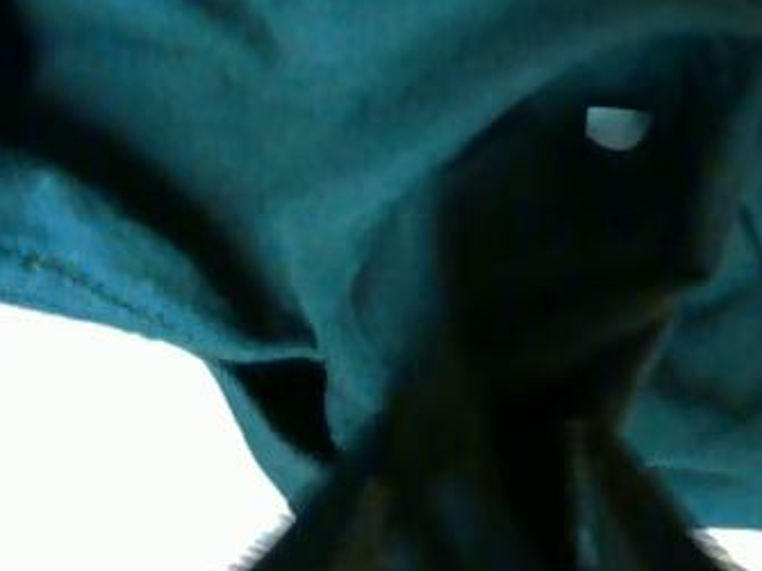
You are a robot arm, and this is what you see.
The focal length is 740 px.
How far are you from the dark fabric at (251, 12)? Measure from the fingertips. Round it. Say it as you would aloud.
Nine centimetres
